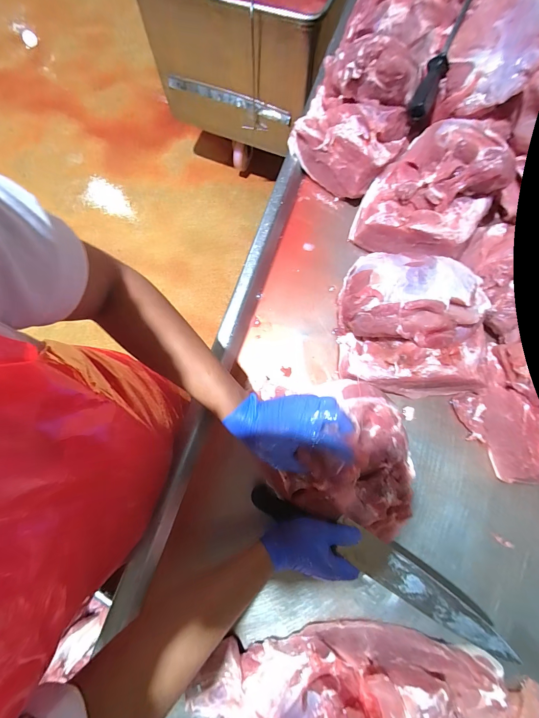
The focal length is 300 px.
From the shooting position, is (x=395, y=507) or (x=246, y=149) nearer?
(x=395, y=507)

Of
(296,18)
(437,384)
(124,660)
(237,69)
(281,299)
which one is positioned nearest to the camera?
(124,660)

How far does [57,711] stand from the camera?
0.239 metres

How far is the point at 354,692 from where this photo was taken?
1.224ft

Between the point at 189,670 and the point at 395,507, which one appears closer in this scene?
the point at 189,670

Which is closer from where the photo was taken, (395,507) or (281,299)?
(395,507)

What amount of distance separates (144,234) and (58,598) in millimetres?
1514

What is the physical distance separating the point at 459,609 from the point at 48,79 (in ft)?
8.508

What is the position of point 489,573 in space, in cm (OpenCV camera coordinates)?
(34.3, 33.4, 46.9)

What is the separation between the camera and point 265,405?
393mm

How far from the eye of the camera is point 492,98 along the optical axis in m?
0.515

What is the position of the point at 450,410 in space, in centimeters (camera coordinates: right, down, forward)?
(30.8, 8.7, 51.5)

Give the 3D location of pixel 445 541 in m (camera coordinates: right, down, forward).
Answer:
(0.279, 0.289, 0.477)

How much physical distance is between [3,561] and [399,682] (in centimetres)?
47.3

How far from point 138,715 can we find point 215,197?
66.13 inches

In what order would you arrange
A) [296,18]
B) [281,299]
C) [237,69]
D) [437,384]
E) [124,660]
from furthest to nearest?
1. [237,69]
2. [296,18]
3. [281,299]
4. [437,384]
5. [124,660]

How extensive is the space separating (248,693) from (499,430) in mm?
519

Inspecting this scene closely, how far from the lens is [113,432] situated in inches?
10.32

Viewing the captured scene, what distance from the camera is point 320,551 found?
397 millimetres

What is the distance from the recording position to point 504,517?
481 millimetres

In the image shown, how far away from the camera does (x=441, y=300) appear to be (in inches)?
16.74

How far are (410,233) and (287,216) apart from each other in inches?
8.76

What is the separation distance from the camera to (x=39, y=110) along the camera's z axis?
1.633m
